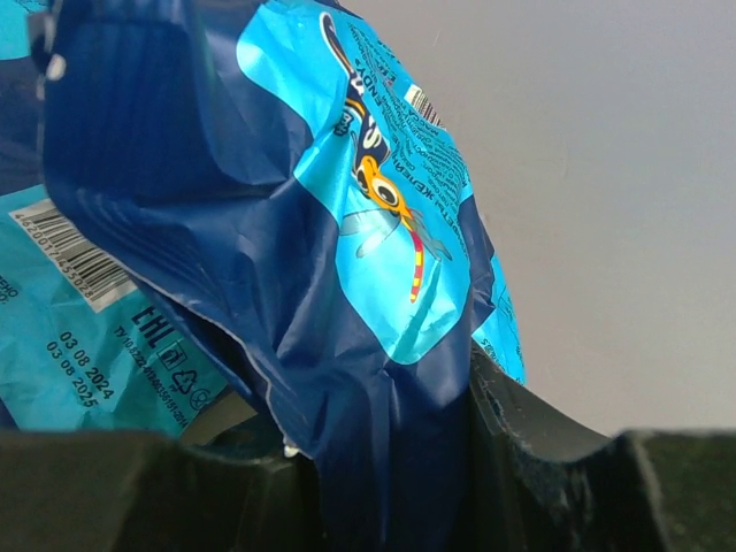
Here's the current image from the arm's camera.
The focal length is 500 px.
### For the blue bag located at [255, 169], what's the left/right correction for the gripper?
26 millimeters to the left

